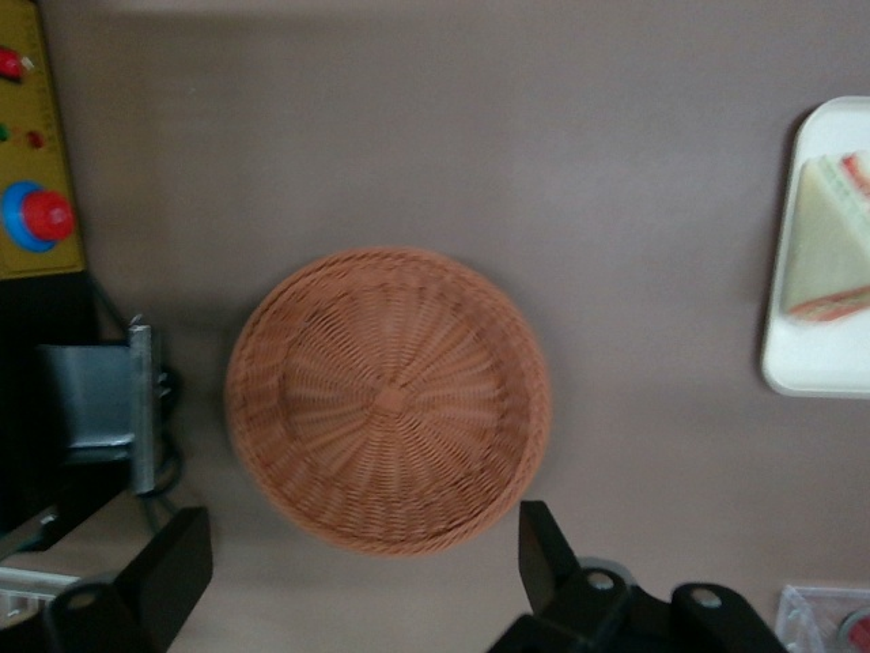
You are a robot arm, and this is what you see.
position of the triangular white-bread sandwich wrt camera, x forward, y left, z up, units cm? (49.1, -36.3, 4.5)
